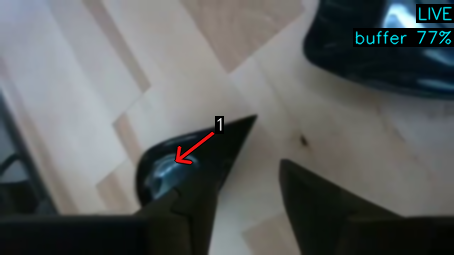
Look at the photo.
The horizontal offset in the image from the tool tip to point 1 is 4 cm left.
